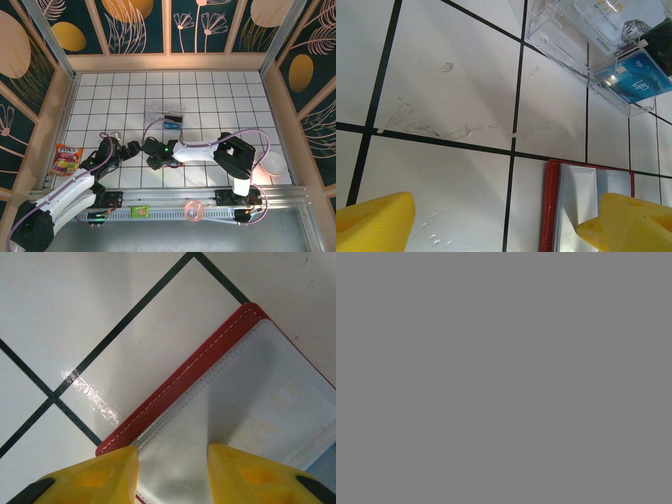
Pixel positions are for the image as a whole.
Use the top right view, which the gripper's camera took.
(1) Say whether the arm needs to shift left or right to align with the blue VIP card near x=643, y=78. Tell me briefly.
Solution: Hmm, right.
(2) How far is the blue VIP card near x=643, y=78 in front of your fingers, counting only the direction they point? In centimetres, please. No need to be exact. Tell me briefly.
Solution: Approximately 17 centimeters.
